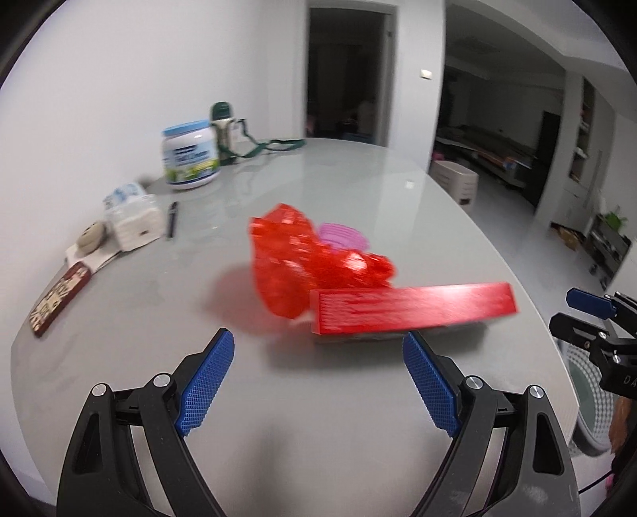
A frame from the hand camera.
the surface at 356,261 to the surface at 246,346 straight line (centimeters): 13.4
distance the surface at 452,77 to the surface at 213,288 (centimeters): 741.8
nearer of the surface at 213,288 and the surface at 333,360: surface at 333,360
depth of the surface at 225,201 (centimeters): 45.3
